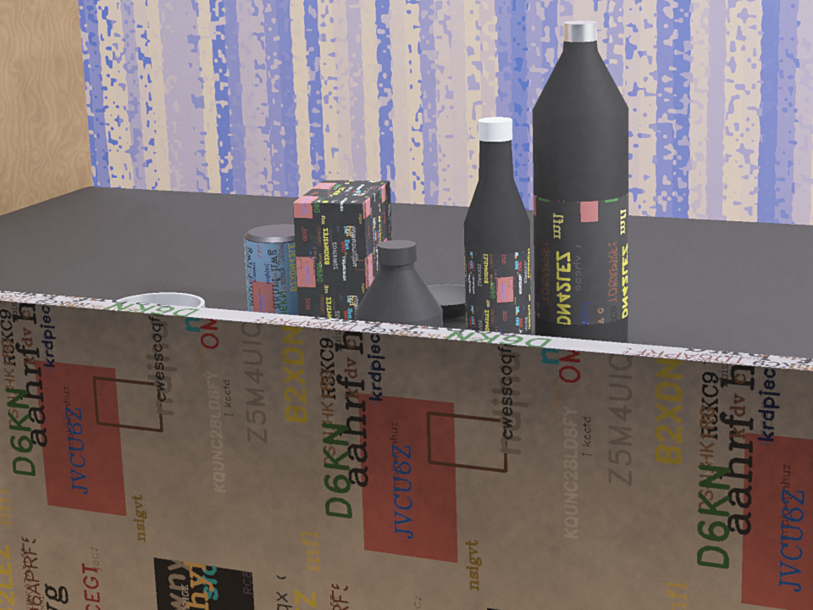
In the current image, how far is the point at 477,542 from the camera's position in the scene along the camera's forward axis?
36.71 inches

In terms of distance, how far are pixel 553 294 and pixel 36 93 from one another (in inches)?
43.30

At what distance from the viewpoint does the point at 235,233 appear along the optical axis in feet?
7.086

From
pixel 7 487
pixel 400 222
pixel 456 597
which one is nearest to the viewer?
pixel 456 597

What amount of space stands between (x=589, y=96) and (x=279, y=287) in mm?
338

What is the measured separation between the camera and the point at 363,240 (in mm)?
1486

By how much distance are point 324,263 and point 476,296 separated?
0.460 feet

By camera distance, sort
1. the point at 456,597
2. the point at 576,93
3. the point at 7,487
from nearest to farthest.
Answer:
1. the point at 456,597
2. the point at 7,487
3. the point at 576,93

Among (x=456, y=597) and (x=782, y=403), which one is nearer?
(x=782, y=403)

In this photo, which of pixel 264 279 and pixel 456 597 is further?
pixel 264 279

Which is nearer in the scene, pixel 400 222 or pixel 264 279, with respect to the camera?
pixel 264 279

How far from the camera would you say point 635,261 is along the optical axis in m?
1.945

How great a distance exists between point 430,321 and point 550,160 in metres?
0.301

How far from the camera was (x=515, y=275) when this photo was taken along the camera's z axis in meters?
1.507

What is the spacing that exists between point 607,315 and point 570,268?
0.058 meters

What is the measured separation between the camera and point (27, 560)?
1.064 meters

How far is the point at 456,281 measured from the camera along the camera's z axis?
1878 millimetres

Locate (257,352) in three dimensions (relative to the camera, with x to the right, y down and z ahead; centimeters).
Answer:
(-8.5, 2.7, 95.8)

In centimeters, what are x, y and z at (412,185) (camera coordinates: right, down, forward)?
(1.4, -29.6, 414.4)

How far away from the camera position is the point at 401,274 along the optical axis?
1.276m

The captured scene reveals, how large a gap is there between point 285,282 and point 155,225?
2.272 ft

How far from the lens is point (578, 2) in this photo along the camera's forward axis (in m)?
3.834

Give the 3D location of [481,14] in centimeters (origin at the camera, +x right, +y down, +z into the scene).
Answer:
(17.6, -68.3, 395.0)
